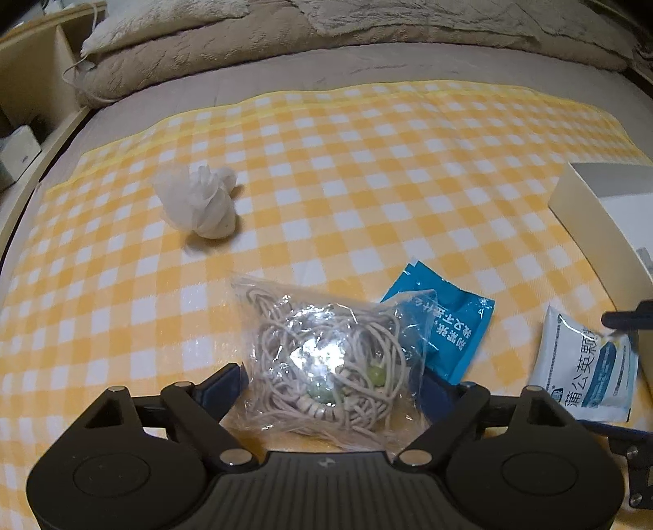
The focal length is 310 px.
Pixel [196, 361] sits 165 mm from the camera.
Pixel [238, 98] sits 355 mm from the camera.
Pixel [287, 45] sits 459 mm from the camera.
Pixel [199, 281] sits 196 mm from the camera.
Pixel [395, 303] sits 168 mm from the camera.
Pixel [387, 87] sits 342 mm from the camera.
